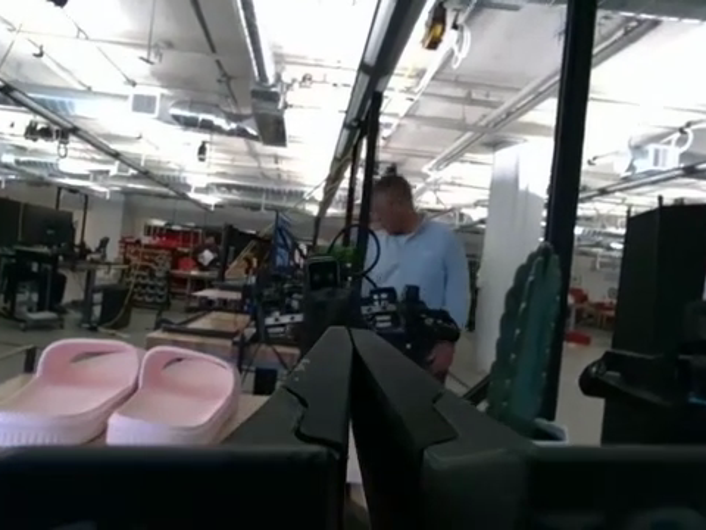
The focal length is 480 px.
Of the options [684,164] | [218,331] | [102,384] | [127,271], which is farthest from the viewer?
[127,271]

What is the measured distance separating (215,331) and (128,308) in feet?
11.73

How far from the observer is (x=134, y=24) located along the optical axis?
384.5cm

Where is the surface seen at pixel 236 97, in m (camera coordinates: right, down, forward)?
(-1.243, -1.766, 4.960)

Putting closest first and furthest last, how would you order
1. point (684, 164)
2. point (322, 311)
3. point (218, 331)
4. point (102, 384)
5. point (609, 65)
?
1. point (102, 384)
2. point (322, 311)
3. point (218, 331)
4. point (609, 65)
5. point (684, 164)

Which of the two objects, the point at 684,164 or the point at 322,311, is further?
the point at 684,164

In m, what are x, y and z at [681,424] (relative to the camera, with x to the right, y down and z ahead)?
(0.516, 0.252, 0.786)

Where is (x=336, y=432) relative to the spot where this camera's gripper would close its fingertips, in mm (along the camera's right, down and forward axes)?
(-3, 1, -49)

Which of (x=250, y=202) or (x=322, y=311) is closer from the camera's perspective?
(x=322, y=311)

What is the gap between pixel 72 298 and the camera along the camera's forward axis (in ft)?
16.39

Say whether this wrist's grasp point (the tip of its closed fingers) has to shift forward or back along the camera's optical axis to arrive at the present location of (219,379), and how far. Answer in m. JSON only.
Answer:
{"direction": "forward", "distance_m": 0.382}

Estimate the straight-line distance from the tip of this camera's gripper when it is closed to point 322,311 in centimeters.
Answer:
50.3

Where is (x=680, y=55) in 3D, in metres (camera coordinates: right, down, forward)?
(2.090, -1.344, 3.220)

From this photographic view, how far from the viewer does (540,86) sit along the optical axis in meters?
4.10

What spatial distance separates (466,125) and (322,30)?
1.92 meters

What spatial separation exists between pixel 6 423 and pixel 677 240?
3.08 metres

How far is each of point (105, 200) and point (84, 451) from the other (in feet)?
19.90

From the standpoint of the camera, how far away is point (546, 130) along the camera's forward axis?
468.3 cm

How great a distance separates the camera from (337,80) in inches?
166.96

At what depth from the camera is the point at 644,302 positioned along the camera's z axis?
110.82 inches

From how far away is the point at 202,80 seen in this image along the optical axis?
4.70 metres

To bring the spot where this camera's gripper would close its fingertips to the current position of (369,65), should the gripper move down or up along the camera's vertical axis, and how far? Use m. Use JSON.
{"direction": "up", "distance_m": 1.023}

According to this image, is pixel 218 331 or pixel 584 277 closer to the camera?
pixel 218 331

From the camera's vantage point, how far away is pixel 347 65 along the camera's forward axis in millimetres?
4026

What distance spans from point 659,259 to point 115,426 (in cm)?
296.4

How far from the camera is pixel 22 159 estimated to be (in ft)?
16.82

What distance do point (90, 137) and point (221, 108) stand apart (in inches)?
62.26
